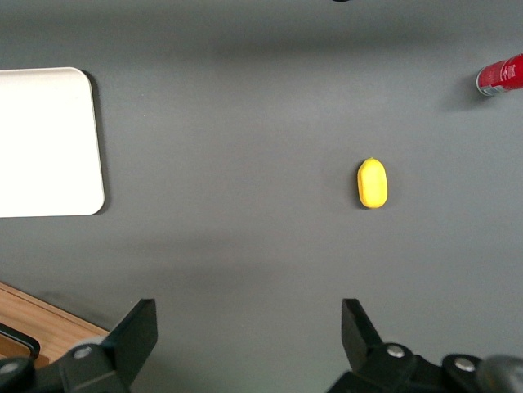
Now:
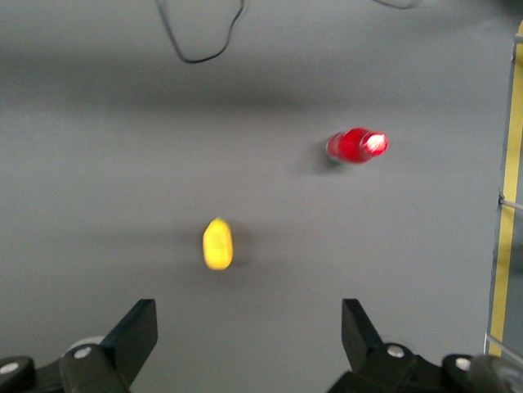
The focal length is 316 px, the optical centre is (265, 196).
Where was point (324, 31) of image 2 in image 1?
out of view
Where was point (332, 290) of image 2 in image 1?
[478, 225]
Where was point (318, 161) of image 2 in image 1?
[467, 96]
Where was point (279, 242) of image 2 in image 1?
[427, 180]
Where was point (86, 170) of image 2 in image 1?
[238, 117]
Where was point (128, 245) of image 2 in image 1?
[279, 189]
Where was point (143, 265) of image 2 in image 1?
[293, 209]
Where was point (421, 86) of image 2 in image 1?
out of view
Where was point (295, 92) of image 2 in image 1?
[446, 26]
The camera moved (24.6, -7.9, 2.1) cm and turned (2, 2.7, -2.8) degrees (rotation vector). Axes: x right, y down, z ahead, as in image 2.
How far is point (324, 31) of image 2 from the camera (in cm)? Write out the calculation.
In image 1: out of view, so can't triangulate
Depth ≈ 52.7 cm
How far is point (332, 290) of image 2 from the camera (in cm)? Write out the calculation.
In image 1: (478, 225)
Lens distortion: small
With the camera's turn undone = (478, 225) rotated by (-2, -2.7, 2.8) degrees = (456, 245)
Parallax in x = 456 − 332 = 124 px
Pixels from centre = 456 − 265 = 191 px
Depth = (focal length × move right − pixels from centre × move ahead) ÷ parallax = (316 × 24.6 − 191 × 2.1) ÷ 124 = (7773.6 − 401.1) ÷ 124 = 7372.5 ÷ 124 = 59.5 cm
